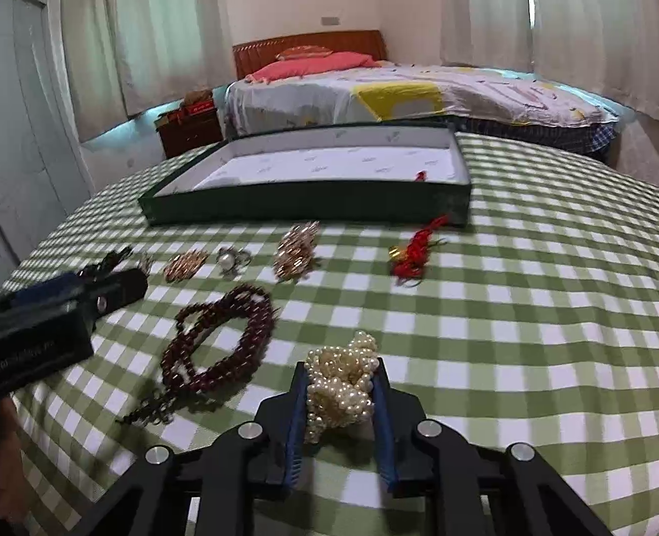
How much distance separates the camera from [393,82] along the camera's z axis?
0.604m

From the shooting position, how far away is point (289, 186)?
235 millimetres

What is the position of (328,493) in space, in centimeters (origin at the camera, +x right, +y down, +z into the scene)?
(-0.1, 8.1, 9.1)

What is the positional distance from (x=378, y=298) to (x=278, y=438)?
11.3cm

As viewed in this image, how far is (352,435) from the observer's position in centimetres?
11.0

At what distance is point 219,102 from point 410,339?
2.588m

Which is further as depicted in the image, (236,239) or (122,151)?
(122,151)

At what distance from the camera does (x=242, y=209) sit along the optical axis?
0.863 feet

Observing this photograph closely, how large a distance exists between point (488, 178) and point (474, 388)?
0.252 metres

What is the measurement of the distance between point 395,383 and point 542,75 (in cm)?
191.0

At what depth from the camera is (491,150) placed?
366 mm

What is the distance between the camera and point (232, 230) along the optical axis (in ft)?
0.855

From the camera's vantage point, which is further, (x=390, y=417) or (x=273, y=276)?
(x=273, y=276)

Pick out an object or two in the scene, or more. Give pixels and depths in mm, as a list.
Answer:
- green checked tablecloth [550,332]: 132 mm

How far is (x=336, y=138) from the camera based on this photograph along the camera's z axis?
0.402m

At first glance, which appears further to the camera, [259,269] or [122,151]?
[122,151]

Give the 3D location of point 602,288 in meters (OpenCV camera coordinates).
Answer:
(0.183, 0.008, 0.148)

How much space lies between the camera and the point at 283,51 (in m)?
1.981
